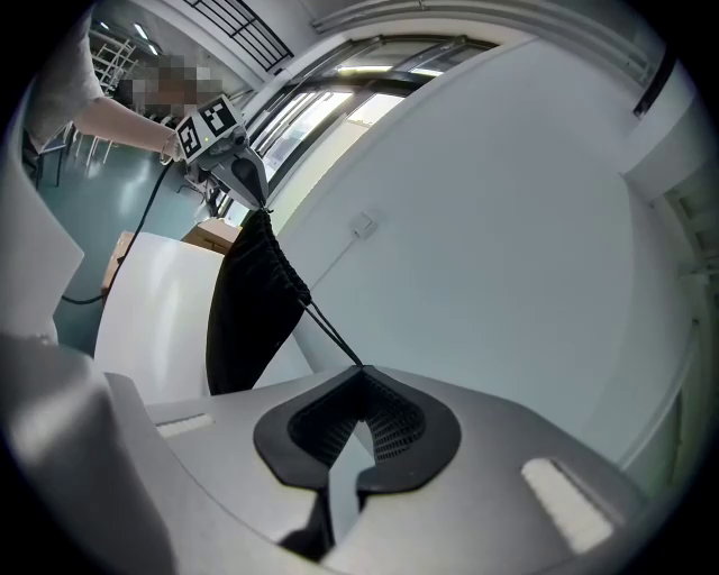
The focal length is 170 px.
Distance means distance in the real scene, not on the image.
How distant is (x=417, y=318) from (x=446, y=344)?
13.3cm

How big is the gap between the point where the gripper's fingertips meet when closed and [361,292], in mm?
551

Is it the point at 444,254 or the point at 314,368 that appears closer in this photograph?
the point at 444,254

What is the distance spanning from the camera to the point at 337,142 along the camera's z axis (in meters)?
1.275

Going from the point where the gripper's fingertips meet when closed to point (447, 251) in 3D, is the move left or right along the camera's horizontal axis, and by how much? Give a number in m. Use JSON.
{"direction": "right", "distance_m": 0.314}

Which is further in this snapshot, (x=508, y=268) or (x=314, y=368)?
(x=314, y=368)

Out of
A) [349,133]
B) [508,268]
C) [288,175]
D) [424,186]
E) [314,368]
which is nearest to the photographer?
[508,268]

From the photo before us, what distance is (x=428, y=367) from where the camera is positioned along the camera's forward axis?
0.523 metres

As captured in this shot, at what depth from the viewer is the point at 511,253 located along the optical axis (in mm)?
452

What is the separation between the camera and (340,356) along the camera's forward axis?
25.58 inches

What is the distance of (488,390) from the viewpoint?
43.1cm

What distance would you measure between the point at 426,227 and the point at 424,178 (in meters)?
0.225

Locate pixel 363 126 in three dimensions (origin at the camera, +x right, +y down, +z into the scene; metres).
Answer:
(0.037, -1.379, 1.192)

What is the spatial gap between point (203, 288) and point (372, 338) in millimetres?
642

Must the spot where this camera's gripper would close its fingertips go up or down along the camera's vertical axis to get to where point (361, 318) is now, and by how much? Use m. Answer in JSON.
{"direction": "down", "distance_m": 0.090}

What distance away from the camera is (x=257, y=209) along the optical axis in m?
0.252

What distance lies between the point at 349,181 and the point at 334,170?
0.125 meters

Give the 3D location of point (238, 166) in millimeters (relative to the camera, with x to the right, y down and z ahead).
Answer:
(-204, -195, 218)

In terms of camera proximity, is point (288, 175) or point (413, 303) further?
point (288, 175)

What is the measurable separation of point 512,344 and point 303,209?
1060 mm

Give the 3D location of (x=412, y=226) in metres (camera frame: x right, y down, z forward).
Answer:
(0.201, -0.207, 0.604)

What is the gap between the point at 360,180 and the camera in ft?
2.370

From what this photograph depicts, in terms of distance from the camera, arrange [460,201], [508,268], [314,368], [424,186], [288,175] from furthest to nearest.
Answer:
[288,175]
[314,368]
[424,186]
[460,201]
[508,268]

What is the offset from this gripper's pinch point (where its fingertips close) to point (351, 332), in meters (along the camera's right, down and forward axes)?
(-0.025, 0.151, 0.545)

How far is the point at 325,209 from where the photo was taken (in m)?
0.780

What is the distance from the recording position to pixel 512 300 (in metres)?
0.438

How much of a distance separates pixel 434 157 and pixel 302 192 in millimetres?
1121
